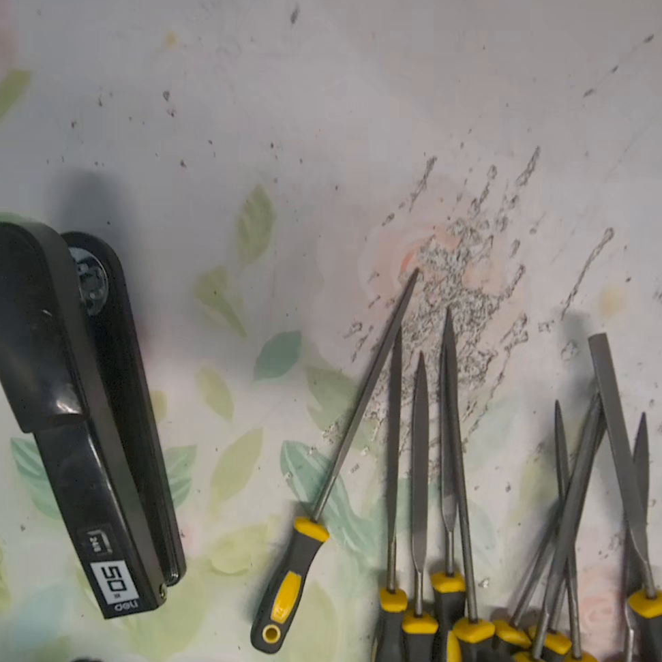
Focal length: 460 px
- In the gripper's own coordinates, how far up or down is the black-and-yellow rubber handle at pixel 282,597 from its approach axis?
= Down by 8.2 cm.
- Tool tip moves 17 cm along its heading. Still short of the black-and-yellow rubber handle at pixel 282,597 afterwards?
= No.
